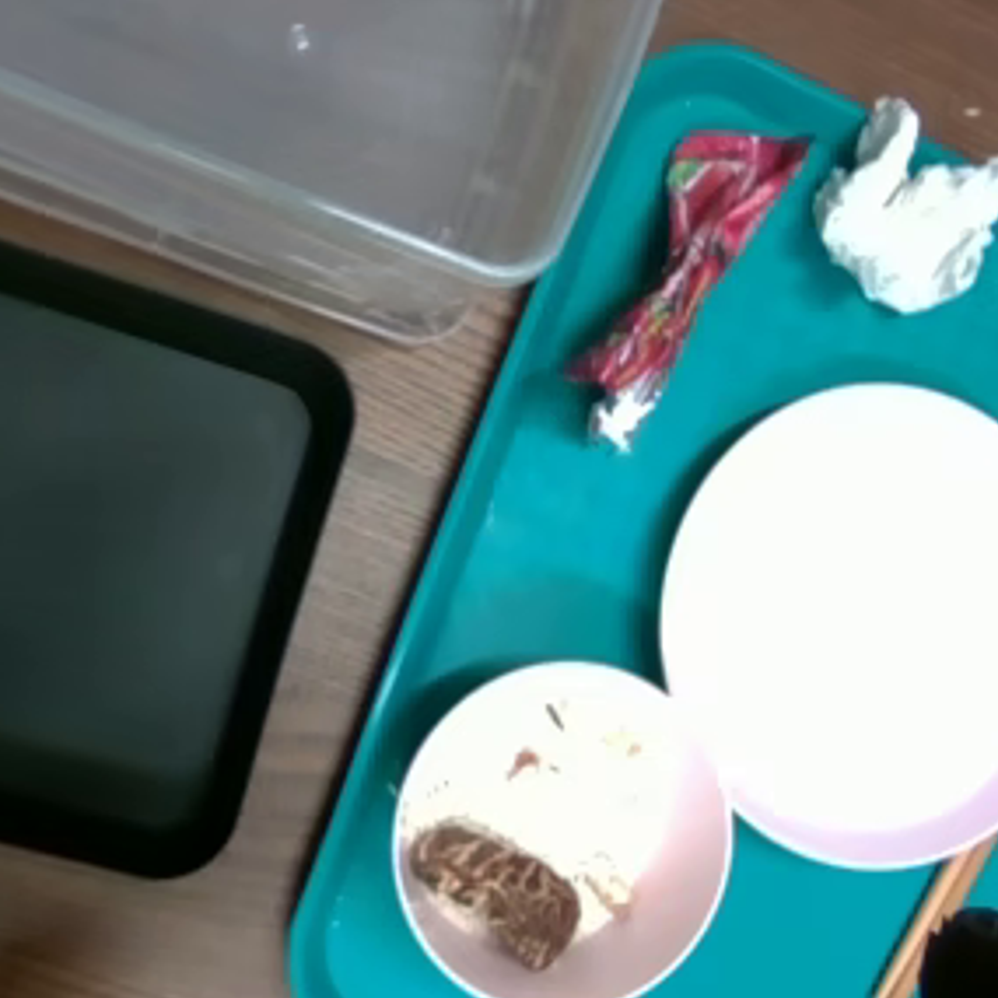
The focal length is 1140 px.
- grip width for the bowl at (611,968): 11.8 cm.
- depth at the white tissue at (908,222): 42.8 cm.
